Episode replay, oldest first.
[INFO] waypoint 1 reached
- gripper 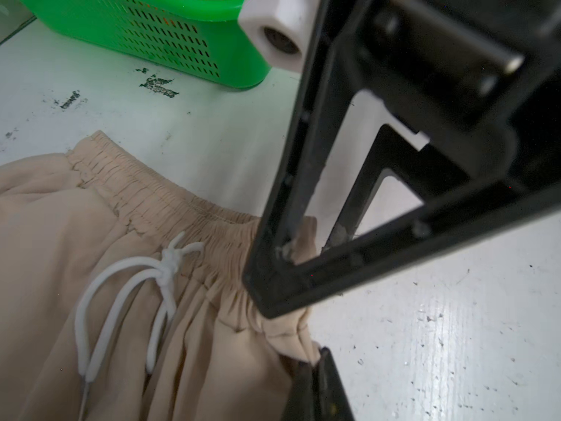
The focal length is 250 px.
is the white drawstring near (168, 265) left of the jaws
Yes.

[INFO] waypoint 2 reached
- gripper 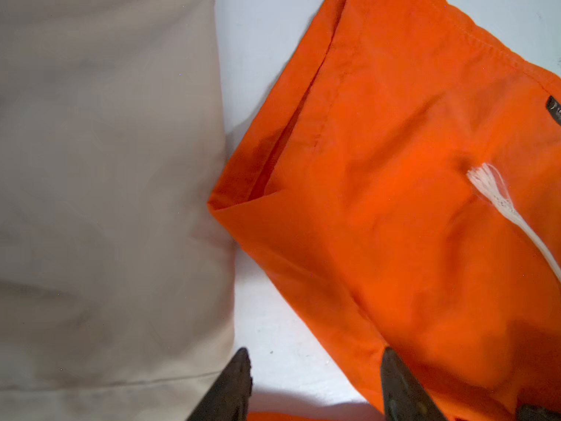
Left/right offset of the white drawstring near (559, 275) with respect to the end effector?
Right by 0.204 m.

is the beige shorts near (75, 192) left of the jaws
Yes.

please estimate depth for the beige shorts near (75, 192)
0.119 m.

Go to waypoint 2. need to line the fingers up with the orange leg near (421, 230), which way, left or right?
Right.

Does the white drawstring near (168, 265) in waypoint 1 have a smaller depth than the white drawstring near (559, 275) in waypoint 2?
Yes.

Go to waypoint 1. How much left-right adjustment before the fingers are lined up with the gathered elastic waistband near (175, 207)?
Left by 0.109 m.

